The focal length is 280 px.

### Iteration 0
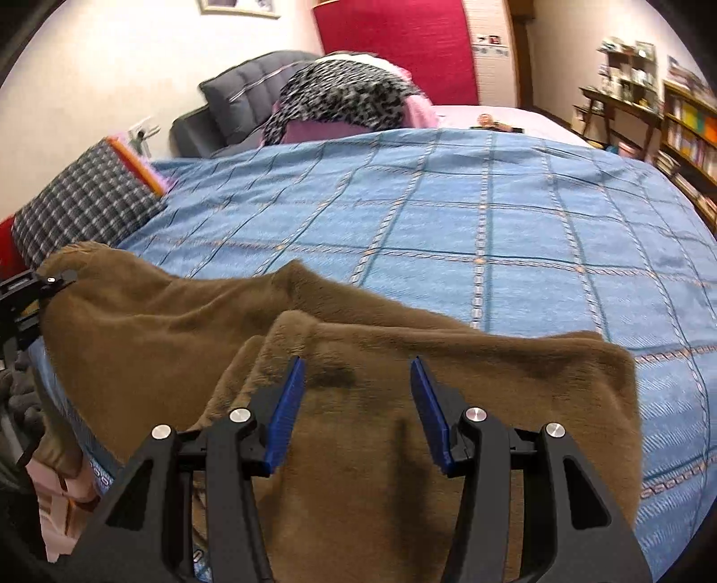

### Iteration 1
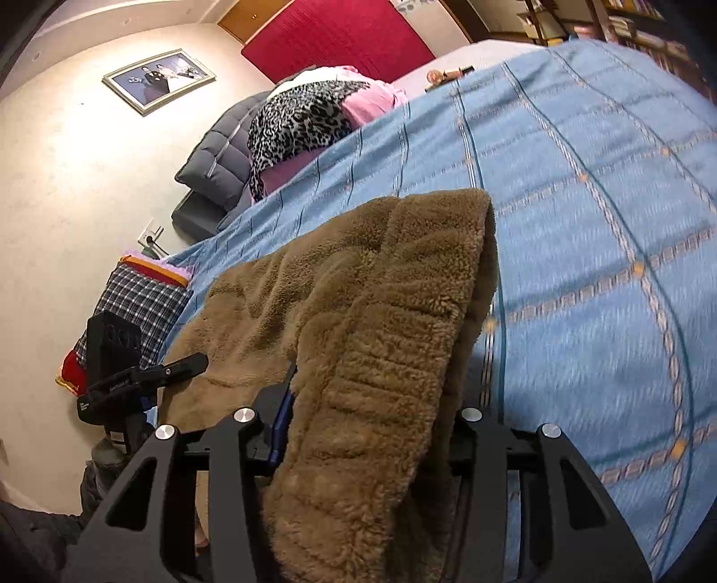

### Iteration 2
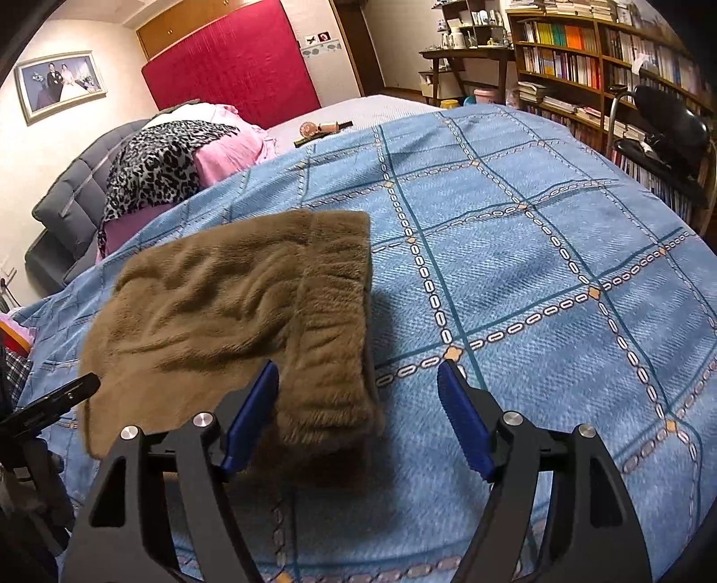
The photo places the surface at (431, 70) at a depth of 244 centimetres.
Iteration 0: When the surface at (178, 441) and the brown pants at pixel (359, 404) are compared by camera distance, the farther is the brown pants at pixel (359, 404).
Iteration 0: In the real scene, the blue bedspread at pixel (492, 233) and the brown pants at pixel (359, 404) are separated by 27 centimetres, point to point.
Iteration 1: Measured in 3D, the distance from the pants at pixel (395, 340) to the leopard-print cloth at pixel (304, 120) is 114 centimetres.
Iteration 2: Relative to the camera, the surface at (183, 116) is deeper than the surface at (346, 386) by 102 centimetres.
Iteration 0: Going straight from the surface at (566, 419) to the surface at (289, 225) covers 41 centimetres.
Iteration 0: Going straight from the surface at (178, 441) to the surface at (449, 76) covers 355 centimetres.
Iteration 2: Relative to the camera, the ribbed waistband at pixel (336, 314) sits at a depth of 13 centimetres.
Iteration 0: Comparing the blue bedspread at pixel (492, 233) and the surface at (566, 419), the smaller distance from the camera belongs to the surface at (566, 419).
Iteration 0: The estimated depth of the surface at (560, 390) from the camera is 12 centimetres.
